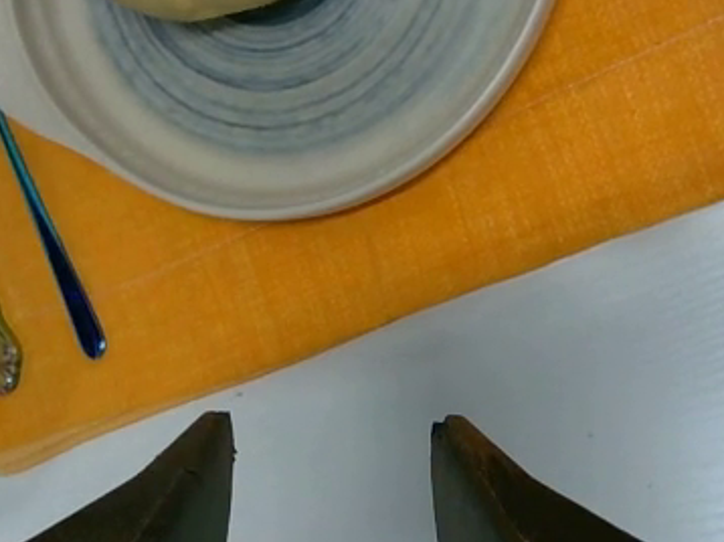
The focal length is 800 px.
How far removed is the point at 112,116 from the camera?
27.3cm

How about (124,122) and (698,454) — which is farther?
(124,122)

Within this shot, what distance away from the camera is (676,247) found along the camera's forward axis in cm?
23.4

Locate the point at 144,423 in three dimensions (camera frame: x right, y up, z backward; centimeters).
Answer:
(-8.2, -5.8, -29.5)

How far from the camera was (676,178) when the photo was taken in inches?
8.89

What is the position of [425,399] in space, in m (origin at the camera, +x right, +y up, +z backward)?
(0.021, -0.042, -0.260)

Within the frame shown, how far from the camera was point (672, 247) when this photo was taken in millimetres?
234

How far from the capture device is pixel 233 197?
0.256 metres

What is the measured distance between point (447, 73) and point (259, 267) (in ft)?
0.288

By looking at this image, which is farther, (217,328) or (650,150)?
(217,328)

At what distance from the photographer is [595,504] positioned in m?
0.246

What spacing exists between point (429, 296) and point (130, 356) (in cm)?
11.6

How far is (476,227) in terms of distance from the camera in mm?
244

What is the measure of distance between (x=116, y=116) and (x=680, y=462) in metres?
0.214

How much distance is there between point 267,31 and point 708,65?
13.1cm

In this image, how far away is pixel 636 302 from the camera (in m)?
0.238

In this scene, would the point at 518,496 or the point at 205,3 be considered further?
the point at 205,3

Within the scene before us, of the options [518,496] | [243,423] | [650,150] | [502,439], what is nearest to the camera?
[518,496]

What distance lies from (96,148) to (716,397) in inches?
8.18

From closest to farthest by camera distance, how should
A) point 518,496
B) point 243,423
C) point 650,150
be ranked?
point 518,496, point 650,150, point 243,423

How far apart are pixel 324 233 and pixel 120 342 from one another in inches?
3.57

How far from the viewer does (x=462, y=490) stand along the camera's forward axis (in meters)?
0.111

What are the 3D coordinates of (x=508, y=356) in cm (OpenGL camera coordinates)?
(4.6, -2.7, -25.1)
